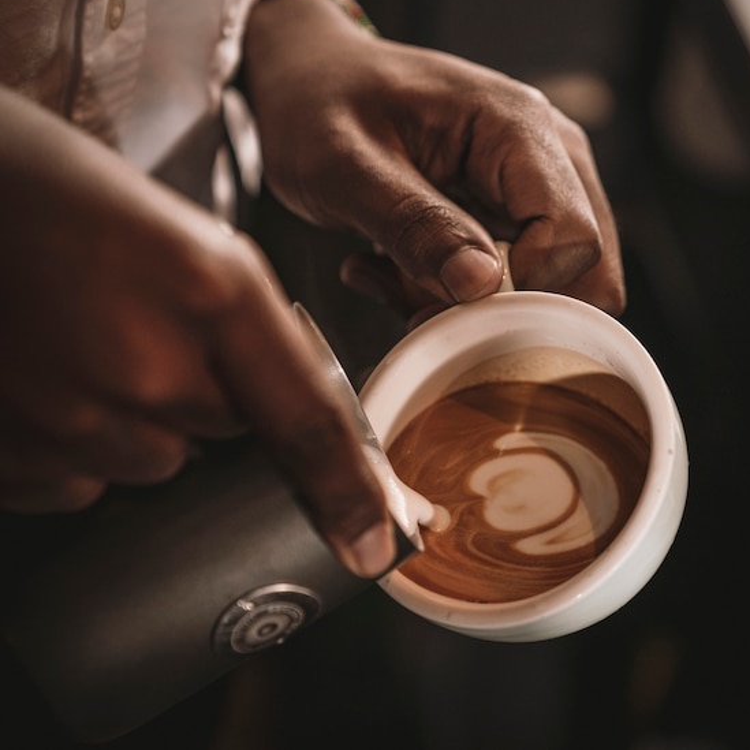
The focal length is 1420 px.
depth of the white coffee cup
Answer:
About 41.8 cm.
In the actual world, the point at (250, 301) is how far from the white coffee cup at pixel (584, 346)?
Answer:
About 14.6 cm.
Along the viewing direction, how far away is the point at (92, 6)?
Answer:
About 42.6 cm.
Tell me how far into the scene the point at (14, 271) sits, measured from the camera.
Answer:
About 28.6 cm.
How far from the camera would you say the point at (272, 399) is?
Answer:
About 30.2 cm.
